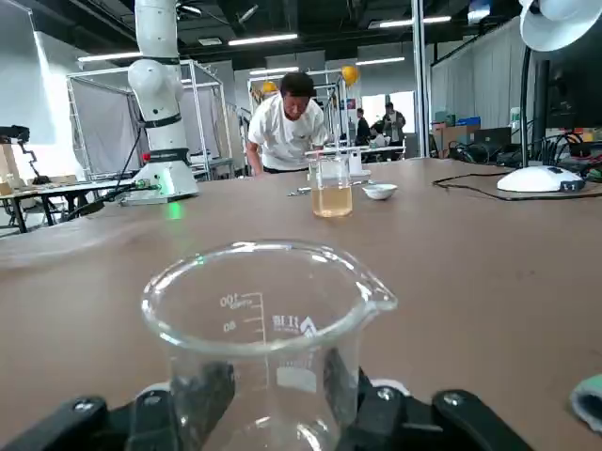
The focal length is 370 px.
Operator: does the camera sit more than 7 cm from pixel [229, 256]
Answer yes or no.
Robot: Yes
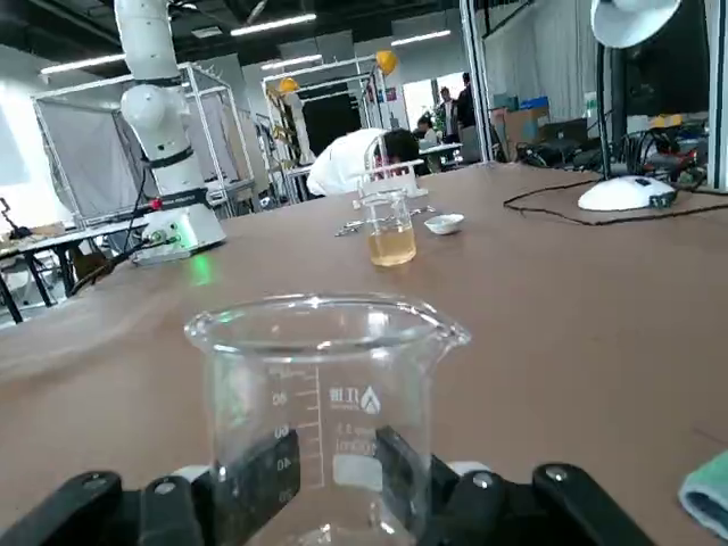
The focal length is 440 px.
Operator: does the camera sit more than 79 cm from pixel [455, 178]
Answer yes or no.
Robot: Yes
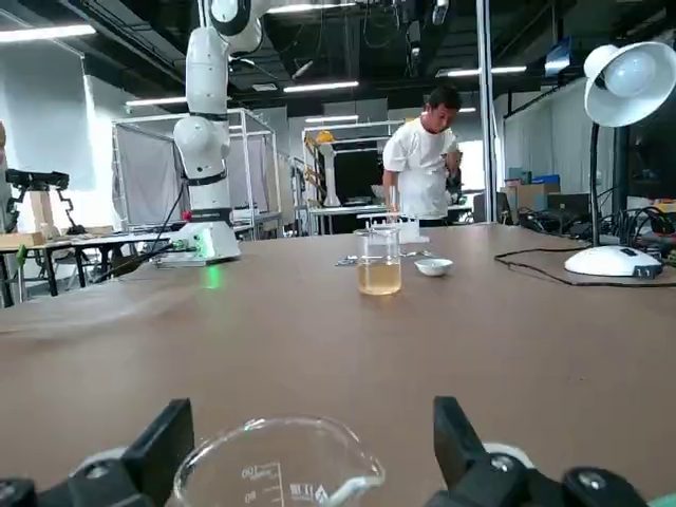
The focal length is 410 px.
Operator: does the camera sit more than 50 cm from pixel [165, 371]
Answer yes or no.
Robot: No
